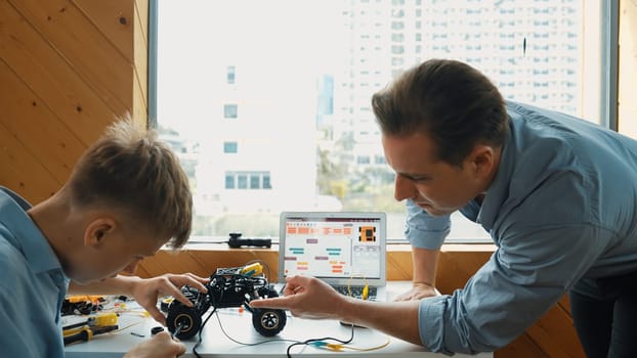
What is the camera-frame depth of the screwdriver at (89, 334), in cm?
139.6
